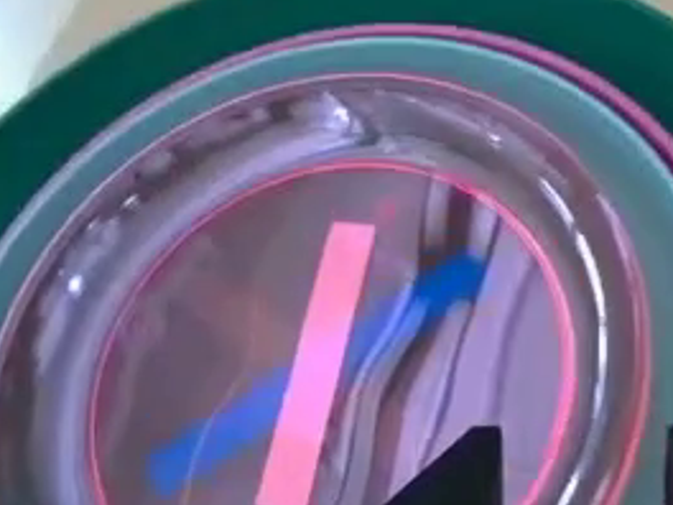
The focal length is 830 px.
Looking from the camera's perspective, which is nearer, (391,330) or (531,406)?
(531,406)

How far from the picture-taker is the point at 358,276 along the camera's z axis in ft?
0.714

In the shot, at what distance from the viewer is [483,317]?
20.0cm

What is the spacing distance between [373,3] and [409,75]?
37 mm

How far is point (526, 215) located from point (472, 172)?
0.019 meters

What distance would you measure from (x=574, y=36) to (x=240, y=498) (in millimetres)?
147

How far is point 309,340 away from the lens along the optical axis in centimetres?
21.6

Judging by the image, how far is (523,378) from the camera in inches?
7.43

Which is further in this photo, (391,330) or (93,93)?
(93,93)

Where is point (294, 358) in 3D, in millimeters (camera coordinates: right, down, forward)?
(-10, 27, 215)

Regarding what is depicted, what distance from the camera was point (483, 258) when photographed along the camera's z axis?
0.205 metres

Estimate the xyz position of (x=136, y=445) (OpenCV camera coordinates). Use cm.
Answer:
(-4.9, 4.8, 21.6)

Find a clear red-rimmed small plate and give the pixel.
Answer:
(294, 345)

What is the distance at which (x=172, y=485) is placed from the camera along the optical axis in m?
0.210

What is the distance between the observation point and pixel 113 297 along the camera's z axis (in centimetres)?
23.1

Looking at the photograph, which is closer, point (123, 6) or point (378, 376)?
point (378, 376)

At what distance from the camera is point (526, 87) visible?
20.8 centimetres

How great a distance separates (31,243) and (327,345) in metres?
0.083
